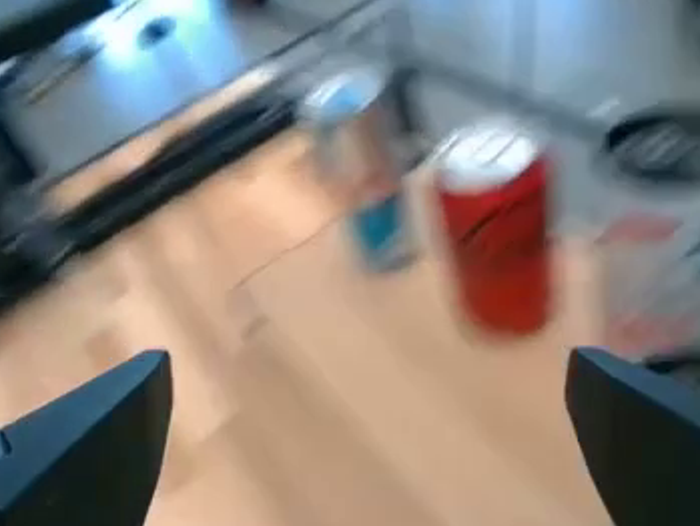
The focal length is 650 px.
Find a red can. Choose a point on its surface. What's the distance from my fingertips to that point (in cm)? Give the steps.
Where the fingertips would meet: at (377, 371), depth ≈ 10.9 cm
Red can: at (492, 157), depth ≈ 33.4 cm
Forward = object depth − fingertip depth = 33.4 − 10.9 = 22.5 cm
Right of the fingertips ≈ 8.1 cm
Down from the fingertips ≈ -7.2 cm
Total distance = √(forward² + right² + down²) = √(22.5² + 8.1² + (-7.2)²) = 25.0 cm
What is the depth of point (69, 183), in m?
0.828
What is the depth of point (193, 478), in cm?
45.2
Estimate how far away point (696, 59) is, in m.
2.005
